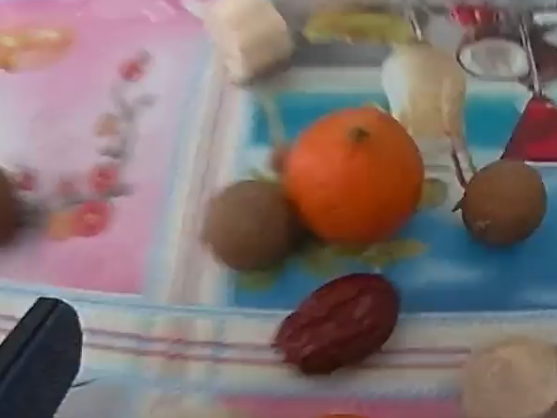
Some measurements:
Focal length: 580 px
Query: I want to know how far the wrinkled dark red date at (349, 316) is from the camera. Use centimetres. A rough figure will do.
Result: 12 centimetres
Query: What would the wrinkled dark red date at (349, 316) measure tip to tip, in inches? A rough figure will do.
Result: 1 inch
